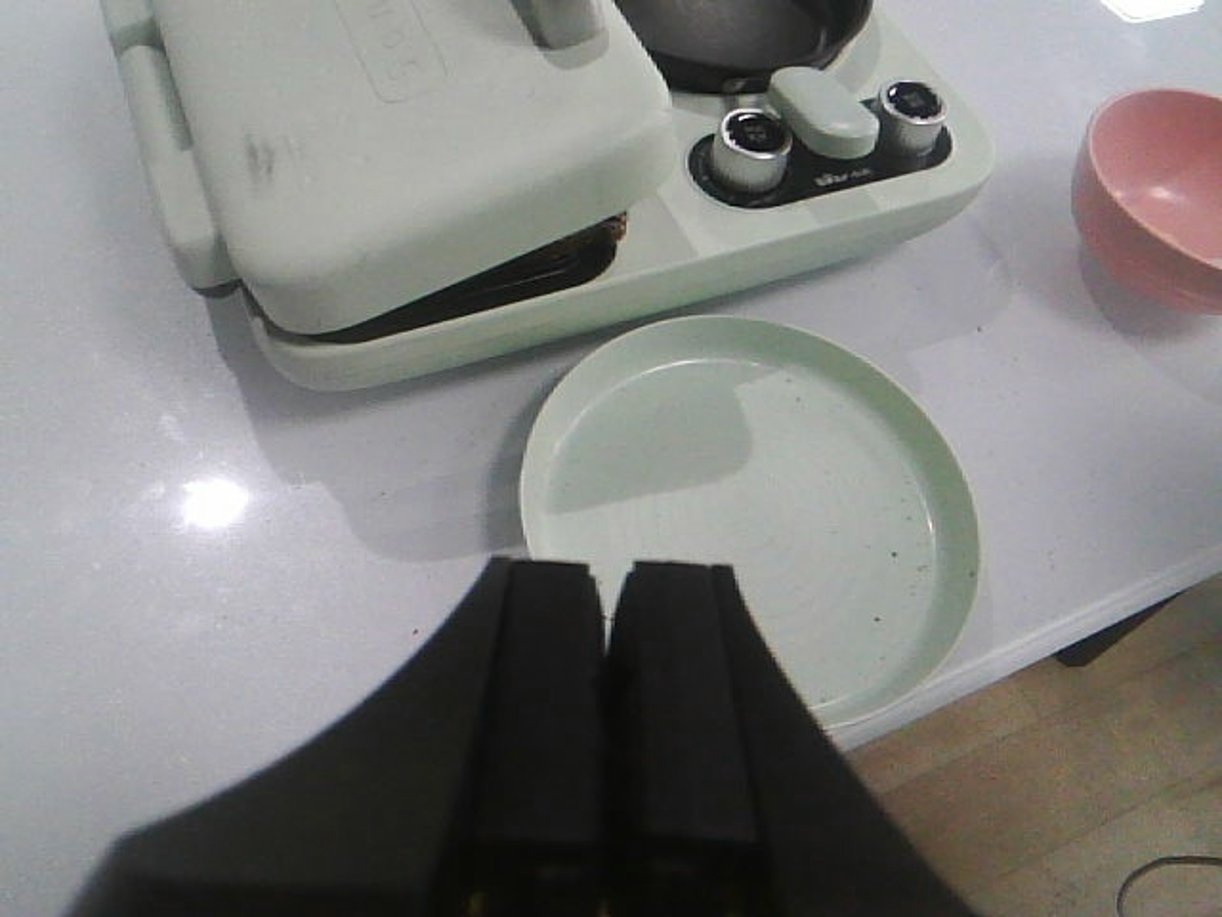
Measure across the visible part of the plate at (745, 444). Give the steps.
True size ≈ 18.5 cm
Edge pixels: (557, 387), (969, 609)
Size in pixels = √((969 - 557)² + (609 - 387)²) = 468 px
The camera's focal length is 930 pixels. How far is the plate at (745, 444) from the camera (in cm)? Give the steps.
Distance = focal length × true size / size in pixels = 930 × 18.5 / 468 = 36.8 cm
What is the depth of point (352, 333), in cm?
34.7
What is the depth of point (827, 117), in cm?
38.3
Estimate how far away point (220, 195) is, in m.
0.330
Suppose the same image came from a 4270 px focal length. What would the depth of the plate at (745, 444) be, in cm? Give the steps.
Distance = focal length × true size / size in pixels = 4270 × 18.5 / 468 = 168.8 cm
